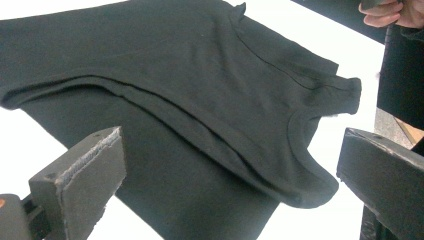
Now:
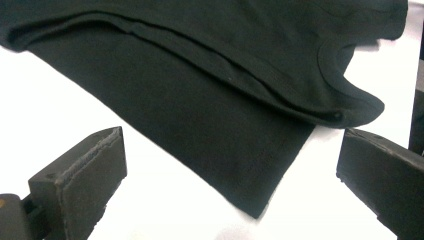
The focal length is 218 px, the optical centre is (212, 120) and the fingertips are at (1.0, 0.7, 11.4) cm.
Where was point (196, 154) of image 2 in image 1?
[169, 222]
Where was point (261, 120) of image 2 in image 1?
[234, 191]
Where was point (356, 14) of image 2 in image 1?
[322, 89]
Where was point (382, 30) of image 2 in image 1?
[342, 106]
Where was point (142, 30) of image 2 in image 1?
[132, 94]
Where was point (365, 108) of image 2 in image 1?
[322, 188]
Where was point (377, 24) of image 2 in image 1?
[338, 100]
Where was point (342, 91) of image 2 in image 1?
[305, 166]
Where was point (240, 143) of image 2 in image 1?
[213, 214]
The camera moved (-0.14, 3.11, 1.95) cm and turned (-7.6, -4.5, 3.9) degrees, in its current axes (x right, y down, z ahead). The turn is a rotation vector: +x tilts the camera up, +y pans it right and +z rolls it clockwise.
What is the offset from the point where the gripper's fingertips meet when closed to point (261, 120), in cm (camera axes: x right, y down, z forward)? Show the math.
In image 1: (234, 191)
Lens distortion: small
With the camera's turn undone = (234, 191) rotated by (7.6, 4.5, -3.9) degrees = (254, 159)
Disparity in y = 159 - 120 = 39 px
Pixels from centre = 159 - 120 = 39 px
Depth = (focal length · move down - pixels from centre · move ahead) / disparity = (218 · 3.11 - 39 · 1.95) / 39 = (677.98 - 76.05) / 39 = 601.93 / 39 = 15.4 cm
Right of the camera = (x - centre x) · depth / focal length = (261 - 212) · 15.4 / 218 = 3.5 cm
Down from the camera = (y - centre y) · depth / focal length = (120 - 120) · 15.4 / 218 = 0.0 cm
From the fingertips = (right, down, depth) - fingertips = (3.5, 0.0, 15.4) - (1.0, 0.7, 11.4) = (2.5, -0.7, 4.0) cm
Would the fingertips close on that exact spot? no
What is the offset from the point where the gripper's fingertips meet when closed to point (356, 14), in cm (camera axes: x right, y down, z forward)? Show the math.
In image 1: (322, 89)
Lens distortion: small
With the camera's turn undone = (322, 89) rotated by (7.6, 4.5, -3.9) degrees = (345, 48)
Disparity in y = 48 - 14 = 34 px
Pixels from centre = 48 - 120 = -72 px
Depth = (focal length · move down - pixels from centre · move ahead) / disparity = (218 · 3.11 - (-72) · 1.95) / 34 = (677.98 - (-140.4)) / 34 = 818.38 / 34 = 24.1 cm
Right of the camera ≈ 16.2 cm
Down from the camera ≈ -11.8 cm
From the fingertips = (right, down, depth) - fingertips = (16.2, -11.8, 24.1) - (1.0, 0.7, 11.4) = (15.2, -12.5, 12.7) cm
Would the fingertips close on that exact spot? no
